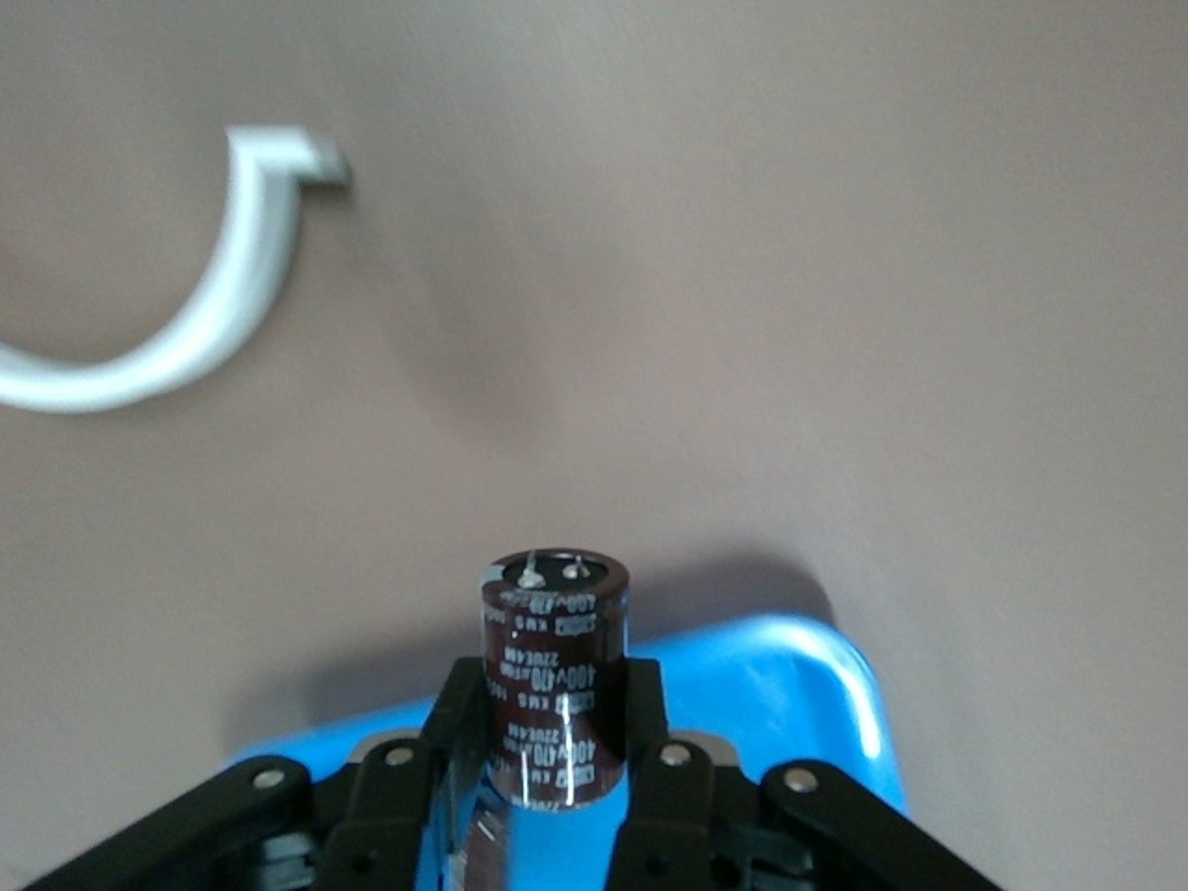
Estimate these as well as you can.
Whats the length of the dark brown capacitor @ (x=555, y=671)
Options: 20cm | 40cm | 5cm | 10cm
5cm
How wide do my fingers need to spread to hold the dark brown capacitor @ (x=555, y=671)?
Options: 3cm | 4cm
3cm
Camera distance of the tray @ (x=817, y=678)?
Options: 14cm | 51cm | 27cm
27cm
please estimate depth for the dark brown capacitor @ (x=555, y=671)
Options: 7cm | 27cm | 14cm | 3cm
14cm
